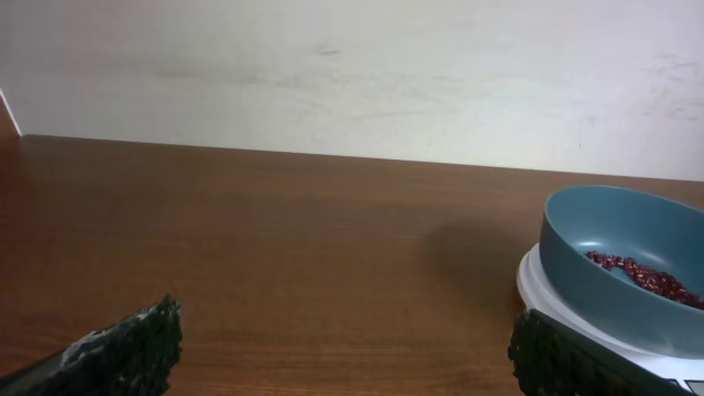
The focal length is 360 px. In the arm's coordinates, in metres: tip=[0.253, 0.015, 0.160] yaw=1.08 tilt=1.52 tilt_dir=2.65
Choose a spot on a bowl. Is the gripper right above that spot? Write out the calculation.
Bowl: pixel (622, 221)
Going straight down, the gripper lands: below the picture
Gap right in the picture ~ 0.275 m
Gap up in the picture ~ 0.231 m
Picture right, in the arm's axes = (cos(yaw), sin(yaw)) = (cos(1.08), sin(1.08)) = (0.471, 0.882)
Picture up, in the arm's axes = (-sin(yaw), cos(yaw)) = (-0.882, 0.471)
Move = gap right * picture right + gap up * picture up = 0.275 * (0.471, 0.882) + 0.231 * (-0.882, 0.471) = (-0.074, 0.351) m
Goal = tip + move = (0.253, 0.015) + (-0.074, 0.351) = (0.179, 0.366) m
Length of the move = sqrt((-0.074)**2 + 0.351**2) = 0.359 m
Lined up (within 0.02 m)? 0.359 >= 0.02, so no
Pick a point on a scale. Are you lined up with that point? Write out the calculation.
Scale: pixel (680, 370)
Going straight down, the gripper lands: below the picture
Gap right in the picture ~ 0.256 m
Gap up in the picture ~ 0.104 m
Picture right, in the arm's axes = (cos(yaw), sin(yaw)) = (cos(1.08), sin(1.08)) = (0.471, 0.882)
Picture up, in the arm's axes = (-sin(yaw), cos(yaw)) = (-0.882, 0.471)
Move = gap right * picture right + gap up * picture up = 0.256 * (0.471, 0.882) + 0.104 * (-0.882, 0.471) = (0.029, 0.275) m
Goal = tip + move = (0.253, 0.015) + (0.029, 0.275) = (0.282, 0.290) m
Length of the move = sqrt(0.029**2 + 0.275**2) = 0.277 m
Lined up (within 0.02 m)? 0.277 >= 0.02, so no
